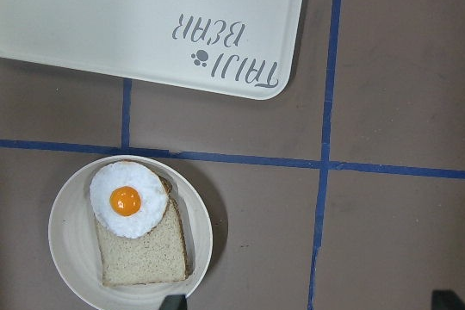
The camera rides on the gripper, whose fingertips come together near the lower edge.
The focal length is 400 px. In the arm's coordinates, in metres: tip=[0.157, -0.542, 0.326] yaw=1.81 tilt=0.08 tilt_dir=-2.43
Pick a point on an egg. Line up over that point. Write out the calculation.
Egg: at (129, 199)
Spot straight below the gripper: (298, 193)
Offset right in the picture ≈ -0.199 m
Offset up in the picture ≈ 0.000 m
Picture right, in the arm's axes = (cos(yaw), sin(yaw)) = (cos(1.81), sin(1.81)) = (-0.237, 0.972)
Picture up, in the arm's axes = (-sin(yaw), cos(yaw)) = (-0.972, -0.237)
Move = offset right · picture right + offset up · picture up = -0.199 · (-0.237, 0.972) + 0.000 · (-0.972, -0.237) = (0.047, -0.193) m
Target = tip + move = (0.157, -0.542) + (0.047, -0.193) = (0.204, -0.735) m
Distance to move = √(0.047² + (-0.193)²) = 0.199 m
Lined up already (within 0.02 m)? 0.199 ≥ 0.02, so no
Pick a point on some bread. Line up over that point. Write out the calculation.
Bread: at (153, 257)
Spot straight below the gripper: (298, 193)
Offset right in the picture ≈ -0.179 m
Offset up in the picture ≈ -0.075 m
Picture right, in the arm's axes = (cos(yaw), sin(yaw)) = (cos(1.81), sin(1.81)) = (-0.237, 0.972)
Picture up, in the arm's axes = (-sin(yaw), cos(yaw)) = (-0.972, -0.237)
Move = offset right · picture right + offset up · picture up = -0.179 · (-0.237, 0.972) + (-0.075) · (-0.972, -0.237) = (0.115, -0.156) m
Target = tip + move = (0.157, -0.542) + (0.115, -0.156) = (0.272, -0.698) m
Distance to move = √(0.115² + (-0.156)²) = 0.194 m
Lined up already (within 0.02 m)? 0.194 ≥ 0.02, so no
